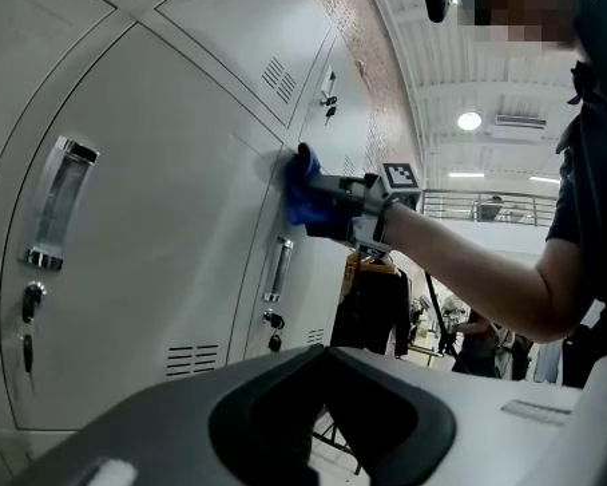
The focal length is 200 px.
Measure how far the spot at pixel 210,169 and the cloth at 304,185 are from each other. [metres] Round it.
0.15 metres
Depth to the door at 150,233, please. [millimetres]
180 millimetres
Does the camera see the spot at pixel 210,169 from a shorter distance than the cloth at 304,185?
Yes
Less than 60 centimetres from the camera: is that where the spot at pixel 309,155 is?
Yes
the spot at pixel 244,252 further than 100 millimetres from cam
Yes
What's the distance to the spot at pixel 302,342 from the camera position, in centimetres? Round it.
41 centimetres
